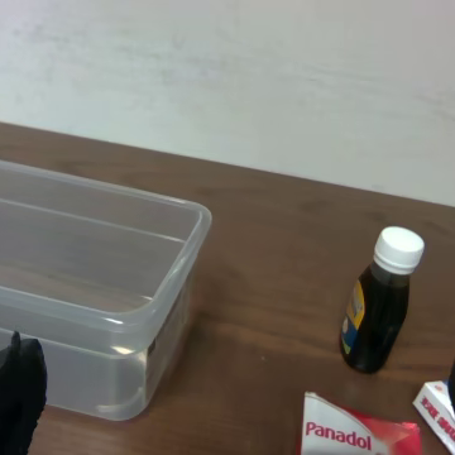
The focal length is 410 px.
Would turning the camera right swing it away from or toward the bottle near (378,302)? Toward.
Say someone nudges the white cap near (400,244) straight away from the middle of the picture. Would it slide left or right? Right.
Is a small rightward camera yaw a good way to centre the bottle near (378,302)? Yes.
